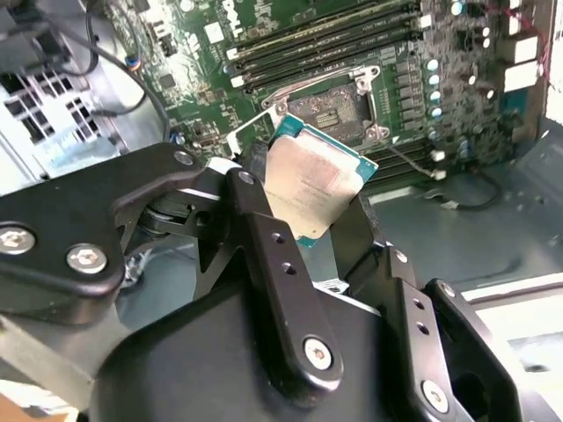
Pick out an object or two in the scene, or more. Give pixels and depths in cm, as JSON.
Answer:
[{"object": "cpu", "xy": [312, 184], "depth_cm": 14.6}]

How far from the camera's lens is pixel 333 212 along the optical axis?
0.154 meters

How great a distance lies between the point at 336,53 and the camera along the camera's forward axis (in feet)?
0.918

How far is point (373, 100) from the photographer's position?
29.4cm

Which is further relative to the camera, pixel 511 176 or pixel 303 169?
pixel 511 176

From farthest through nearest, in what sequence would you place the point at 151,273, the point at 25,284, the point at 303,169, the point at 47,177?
the point at 151,273, the point at 47,177, the point at 303,169, the point at 25,284

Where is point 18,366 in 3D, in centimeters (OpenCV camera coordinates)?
(-4.6, 2.7, 6.0)

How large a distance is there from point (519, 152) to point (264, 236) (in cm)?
31.6

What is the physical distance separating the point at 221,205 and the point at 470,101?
28.2cm

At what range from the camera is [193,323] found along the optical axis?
6.3 cm

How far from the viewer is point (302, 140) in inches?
5.38

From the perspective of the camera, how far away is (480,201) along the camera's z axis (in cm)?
29.8

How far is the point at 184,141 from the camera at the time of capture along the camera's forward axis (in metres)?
0.324

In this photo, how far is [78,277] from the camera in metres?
0.057

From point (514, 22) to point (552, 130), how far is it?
8.5cm

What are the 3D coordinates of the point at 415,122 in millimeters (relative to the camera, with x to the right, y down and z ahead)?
(120, -77, 308)

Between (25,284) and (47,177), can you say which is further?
(47,177)

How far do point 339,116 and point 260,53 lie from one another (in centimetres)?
8.5
